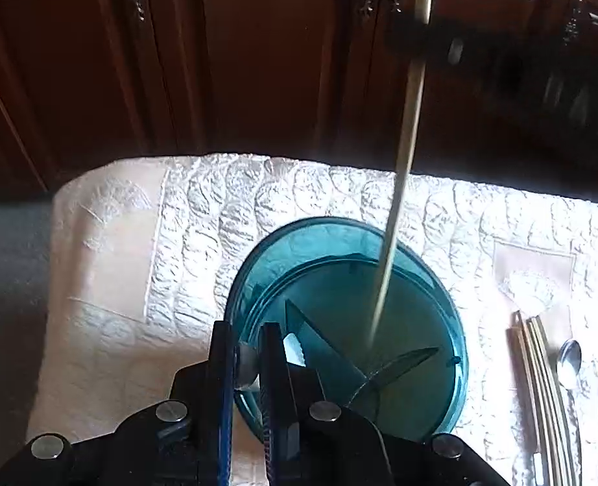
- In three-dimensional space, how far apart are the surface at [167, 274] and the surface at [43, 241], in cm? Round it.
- I'd say 88cm.
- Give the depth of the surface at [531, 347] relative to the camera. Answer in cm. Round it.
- The surface at [531, 347] sits about 31cm away.
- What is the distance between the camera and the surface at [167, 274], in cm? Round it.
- Close to 30cm.
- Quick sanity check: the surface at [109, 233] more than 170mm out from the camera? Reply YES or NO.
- YES.
